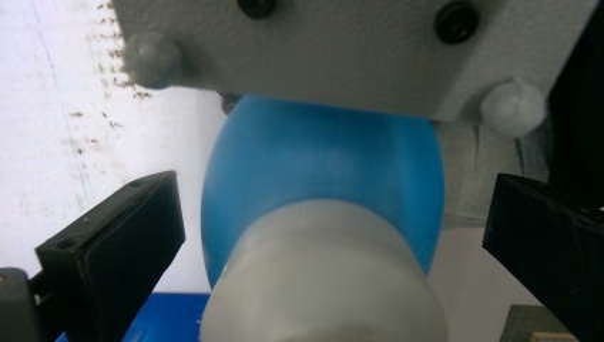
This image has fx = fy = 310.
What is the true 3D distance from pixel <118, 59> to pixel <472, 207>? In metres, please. 0.416
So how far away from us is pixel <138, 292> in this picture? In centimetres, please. 8.9
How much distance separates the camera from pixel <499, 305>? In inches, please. 43.8
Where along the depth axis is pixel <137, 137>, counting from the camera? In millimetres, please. 260
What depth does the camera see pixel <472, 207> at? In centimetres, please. 39.6
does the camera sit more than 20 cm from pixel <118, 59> yes
